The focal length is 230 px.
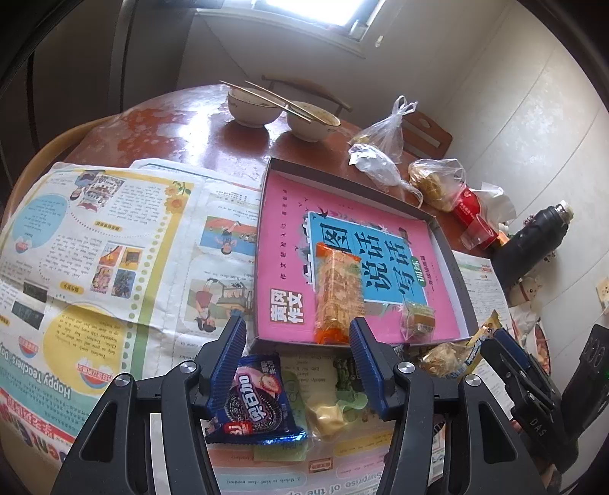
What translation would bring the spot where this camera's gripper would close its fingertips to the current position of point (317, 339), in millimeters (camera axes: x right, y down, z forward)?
(15, 30, 56)

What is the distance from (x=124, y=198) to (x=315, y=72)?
1.22 meters

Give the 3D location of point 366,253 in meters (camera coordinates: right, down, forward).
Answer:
(0.083, -0.009, 0.285)

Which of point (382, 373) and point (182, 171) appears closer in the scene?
point (382, 373)

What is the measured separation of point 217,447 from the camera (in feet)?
0.41

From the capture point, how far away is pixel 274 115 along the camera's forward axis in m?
0.38

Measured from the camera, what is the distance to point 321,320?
194 mm

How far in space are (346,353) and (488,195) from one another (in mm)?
591

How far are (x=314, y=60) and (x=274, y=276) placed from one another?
4.122 feet

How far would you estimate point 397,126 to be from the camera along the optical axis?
17.67 inches

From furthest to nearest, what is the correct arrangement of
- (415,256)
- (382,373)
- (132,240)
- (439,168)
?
(439,168) > (415,256) > (132,240) > (382,373)

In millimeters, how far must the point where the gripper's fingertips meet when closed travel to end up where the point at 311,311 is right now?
83

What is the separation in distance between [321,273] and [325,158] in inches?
11.33

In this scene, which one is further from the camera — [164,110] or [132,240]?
[164,110]

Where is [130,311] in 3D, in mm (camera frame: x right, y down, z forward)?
(-139, 42, 154)

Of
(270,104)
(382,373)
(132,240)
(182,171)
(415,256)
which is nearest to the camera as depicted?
(382,373)

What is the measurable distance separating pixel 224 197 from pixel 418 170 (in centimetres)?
46.6

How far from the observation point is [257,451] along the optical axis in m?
0.13

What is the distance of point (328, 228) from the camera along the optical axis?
0.939 feet

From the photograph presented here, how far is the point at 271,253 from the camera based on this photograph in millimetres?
231

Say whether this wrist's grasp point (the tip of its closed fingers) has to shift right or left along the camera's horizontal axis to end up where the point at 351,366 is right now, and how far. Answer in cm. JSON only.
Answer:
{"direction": "right", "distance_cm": 4.5}

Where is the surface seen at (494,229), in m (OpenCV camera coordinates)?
(0.527, -0.086, 0.471)

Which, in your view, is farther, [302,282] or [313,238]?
[313,238]

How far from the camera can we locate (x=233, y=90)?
36.3 cm

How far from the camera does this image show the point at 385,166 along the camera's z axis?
38.7cm

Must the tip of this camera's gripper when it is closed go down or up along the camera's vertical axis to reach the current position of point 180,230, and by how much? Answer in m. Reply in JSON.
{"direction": "up", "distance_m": 0.066}

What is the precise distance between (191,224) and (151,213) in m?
0.05
